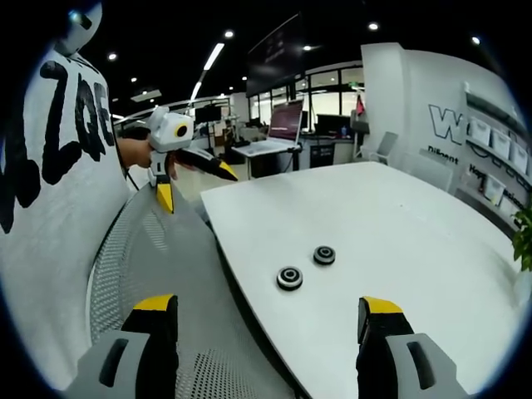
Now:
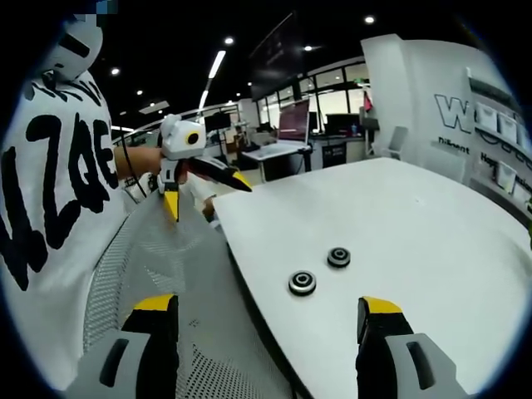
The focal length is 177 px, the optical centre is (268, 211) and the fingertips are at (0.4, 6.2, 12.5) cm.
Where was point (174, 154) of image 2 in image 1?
[163, 146]
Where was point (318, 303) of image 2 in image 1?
[306, 298]
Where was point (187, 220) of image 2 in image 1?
[179, 213]
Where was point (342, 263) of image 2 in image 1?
[327, 260]
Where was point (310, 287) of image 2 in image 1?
[297, 282]
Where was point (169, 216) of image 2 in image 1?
[164, 208]
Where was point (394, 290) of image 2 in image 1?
[382, 289]
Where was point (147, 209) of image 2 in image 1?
[142, 200]
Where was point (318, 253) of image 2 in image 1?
[305, 250]
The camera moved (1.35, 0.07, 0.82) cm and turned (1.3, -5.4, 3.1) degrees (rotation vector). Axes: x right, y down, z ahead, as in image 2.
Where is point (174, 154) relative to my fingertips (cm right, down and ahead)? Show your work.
Match in image 1: (163, 146)
Lens distortion: too large to triangulate
Depth ≈ 26.2 cm
Right of the camera ≈ -16.1 cm
Down from the camera ≈ -9.9 cm
From the fingertips = (right, down, depth) − fingertips = (-16.1, -9.9, 26.2) − (0.4, 6.2, 12.5) = (-16.5, -16.1, 13.7) cm
Would closing now pinch that exact spot? no
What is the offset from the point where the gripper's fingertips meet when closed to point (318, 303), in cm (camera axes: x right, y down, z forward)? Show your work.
Match in image 1: (306, 298)
Lens distortion: too large to triangulate
Depth ≈ 22.8 cm
Right of the camera ≈ 7.5 cm
Down from the camera ≈ 13.6 cm
From the fingertips = (right, down, depth) − fingertips = (7.5, 13.6, 22.8) − (0.4, 6.2, 12.5) = (7.1, 7.4, 10.3) cm
Would closing now pinch that exact spot? no
